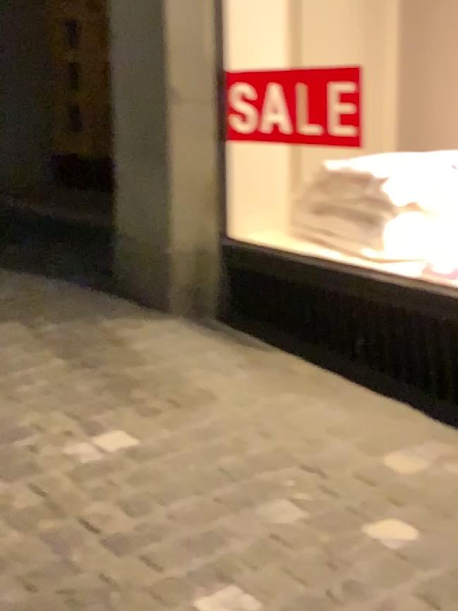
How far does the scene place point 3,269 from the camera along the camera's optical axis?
14.8 ft

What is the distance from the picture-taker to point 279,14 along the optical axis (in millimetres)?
3955

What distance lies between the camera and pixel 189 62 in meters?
3.85

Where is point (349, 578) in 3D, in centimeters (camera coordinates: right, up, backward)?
(24, -55, -231)

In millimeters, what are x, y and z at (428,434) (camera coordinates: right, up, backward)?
(534, -343, -3004)

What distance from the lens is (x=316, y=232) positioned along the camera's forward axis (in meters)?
3.51

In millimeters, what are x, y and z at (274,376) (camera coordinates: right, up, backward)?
(138, -211, -3376)

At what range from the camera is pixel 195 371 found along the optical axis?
3396 mm

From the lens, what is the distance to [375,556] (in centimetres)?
239

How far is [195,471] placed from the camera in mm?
2759

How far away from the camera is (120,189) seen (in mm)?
3887

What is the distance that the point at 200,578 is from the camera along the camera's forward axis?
2298 millimetres
